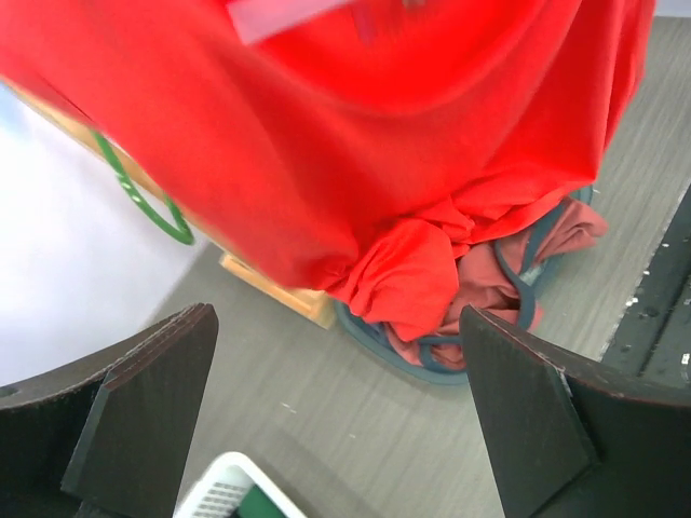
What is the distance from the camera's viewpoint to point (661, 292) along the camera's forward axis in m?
0.52

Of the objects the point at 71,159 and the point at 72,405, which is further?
the point at 71,159

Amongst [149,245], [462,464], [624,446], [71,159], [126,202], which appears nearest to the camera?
[624,446]

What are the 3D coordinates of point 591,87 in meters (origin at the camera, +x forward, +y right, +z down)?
(0.331, 0.193, -0.137)

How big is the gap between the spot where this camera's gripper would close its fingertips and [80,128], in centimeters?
36.5

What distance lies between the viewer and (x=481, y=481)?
1.633 ft

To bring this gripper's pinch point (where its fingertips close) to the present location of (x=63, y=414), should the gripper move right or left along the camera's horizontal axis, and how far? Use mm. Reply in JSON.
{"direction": "left", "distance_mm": 42}

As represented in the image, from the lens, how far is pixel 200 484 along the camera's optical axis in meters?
0.52

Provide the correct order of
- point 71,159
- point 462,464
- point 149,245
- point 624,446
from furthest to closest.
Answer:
point 149,245, point 71,159, point 462,464, point 624,446

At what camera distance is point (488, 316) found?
0.13 metres

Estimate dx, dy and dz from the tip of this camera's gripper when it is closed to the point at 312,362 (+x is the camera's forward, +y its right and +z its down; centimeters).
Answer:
(50.5, -4.9, 13.7)

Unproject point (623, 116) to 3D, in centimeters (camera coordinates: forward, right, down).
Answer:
(63.5, 42.0, -22.0)

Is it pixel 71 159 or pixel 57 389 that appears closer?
pixel 57 389

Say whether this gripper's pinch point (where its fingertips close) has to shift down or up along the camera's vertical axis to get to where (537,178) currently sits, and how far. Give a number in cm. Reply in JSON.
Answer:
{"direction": "up", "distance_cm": 10.0}

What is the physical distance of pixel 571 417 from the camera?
79 mm

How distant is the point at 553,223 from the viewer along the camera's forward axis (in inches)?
18.58

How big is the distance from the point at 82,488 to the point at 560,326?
56.8cm

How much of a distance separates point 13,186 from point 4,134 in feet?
0.23

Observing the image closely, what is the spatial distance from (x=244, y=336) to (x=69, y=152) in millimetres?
388

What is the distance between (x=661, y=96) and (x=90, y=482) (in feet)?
2.65

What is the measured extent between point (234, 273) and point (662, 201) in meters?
0.65

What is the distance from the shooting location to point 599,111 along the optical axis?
343mm

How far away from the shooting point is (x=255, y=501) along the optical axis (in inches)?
20.15

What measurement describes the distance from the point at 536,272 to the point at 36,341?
2.521ft

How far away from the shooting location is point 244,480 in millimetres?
531

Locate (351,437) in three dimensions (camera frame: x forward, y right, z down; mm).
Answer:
(579, 7, 242)

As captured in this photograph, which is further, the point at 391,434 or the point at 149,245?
the point at 149,245
